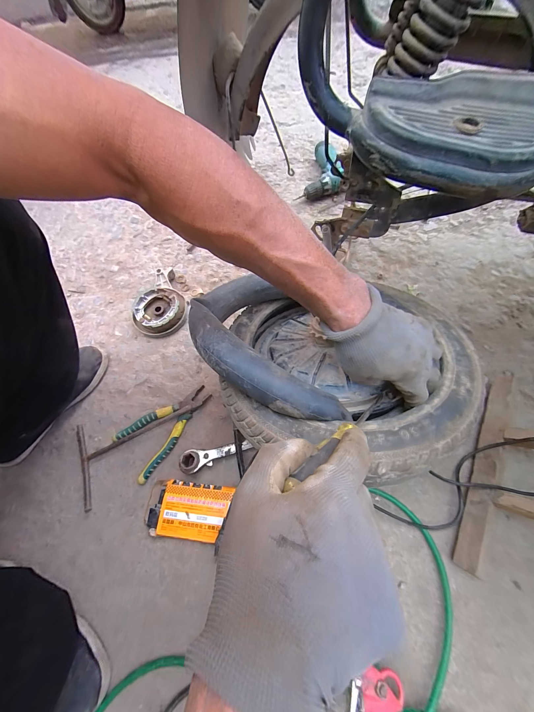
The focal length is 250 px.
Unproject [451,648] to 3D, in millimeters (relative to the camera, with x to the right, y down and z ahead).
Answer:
(238, 379, 327)

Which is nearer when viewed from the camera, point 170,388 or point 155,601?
point 155,601

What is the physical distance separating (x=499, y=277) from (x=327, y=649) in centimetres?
79.0

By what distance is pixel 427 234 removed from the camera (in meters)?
0.681

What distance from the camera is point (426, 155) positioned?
0.226 metres

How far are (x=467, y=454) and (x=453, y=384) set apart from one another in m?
0.229

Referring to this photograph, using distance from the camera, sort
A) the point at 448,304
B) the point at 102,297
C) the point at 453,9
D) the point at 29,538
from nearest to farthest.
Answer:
the point at 453,9
the point at 29,538
the point at 448,304
the point at 102,297

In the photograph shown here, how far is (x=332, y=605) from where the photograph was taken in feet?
0.396

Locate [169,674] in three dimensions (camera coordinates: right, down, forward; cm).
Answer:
(-13.4, 43.5, 34.6)

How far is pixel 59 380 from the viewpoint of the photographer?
377 mm

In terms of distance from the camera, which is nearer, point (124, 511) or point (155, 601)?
point (155, 601)

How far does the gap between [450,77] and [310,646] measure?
45.0cm

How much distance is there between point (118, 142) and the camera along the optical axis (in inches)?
6.98

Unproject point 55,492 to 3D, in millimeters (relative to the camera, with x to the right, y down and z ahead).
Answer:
(-377, 244, 451)

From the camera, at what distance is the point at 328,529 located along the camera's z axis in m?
0.131

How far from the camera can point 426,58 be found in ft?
0.805

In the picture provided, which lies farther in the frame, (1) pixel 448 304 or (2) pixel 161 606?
(1) pixel 448 304

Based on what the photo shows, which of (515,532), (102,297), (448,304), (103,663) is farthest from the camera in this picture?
(102,297)

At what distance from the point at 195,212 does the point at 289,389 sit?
18.6 cm

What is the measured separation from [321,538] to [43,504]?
552mm

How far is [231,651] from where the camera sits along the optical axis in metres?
0.113

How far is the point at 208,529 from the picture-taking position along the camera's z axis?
395 mm

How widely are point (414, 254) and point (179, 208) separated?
64.5 cm
